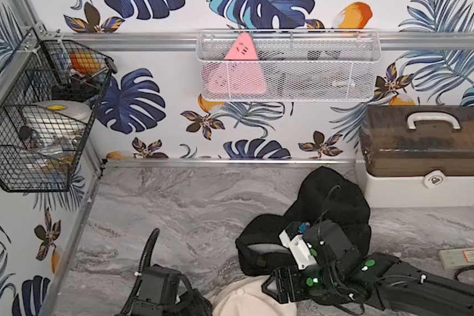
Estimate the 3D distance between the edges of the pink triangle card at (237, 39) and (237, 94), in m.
0.116
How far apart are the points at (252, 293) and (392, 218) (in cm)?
49.3
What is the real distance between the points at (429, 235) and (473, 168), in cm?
19.8
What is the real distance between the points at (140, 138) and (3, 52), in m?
0.427
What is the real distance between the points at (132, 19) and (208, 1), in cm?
17.8
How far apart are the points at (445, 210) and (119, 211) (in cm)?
89.2
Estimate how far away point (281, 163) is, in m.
1.273
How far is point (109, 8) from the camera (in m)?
0.906
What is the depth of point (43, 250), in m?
1.008
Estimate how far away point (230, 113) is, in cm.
114.6
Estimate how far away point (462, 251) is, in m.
1.029
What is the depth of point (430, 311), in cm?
55.4
